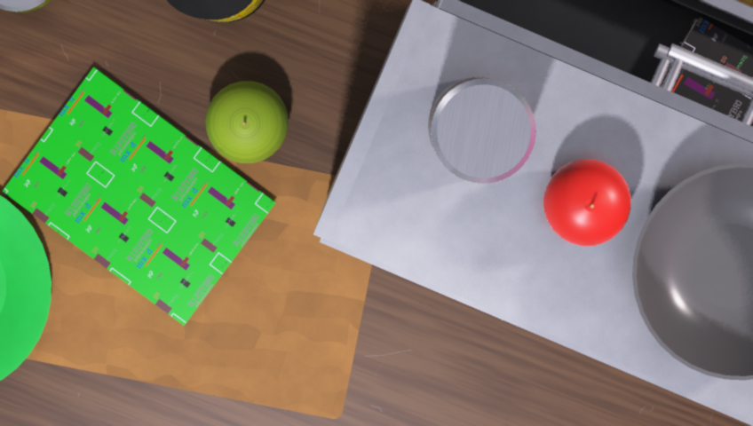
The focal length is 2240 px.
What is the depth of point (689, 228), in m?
1.69
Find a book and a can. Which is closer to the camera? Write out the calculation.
Book: pixel (138, 196), depth ≈ 209.9 cm
Can: pixel (481, 130), depth ≈ 157.6 cm
Compare the depths: 157.6 < 209.9
Closer to the camera: can
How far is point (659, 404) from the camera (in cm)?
212.2
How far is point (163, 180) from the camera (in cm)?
209.8
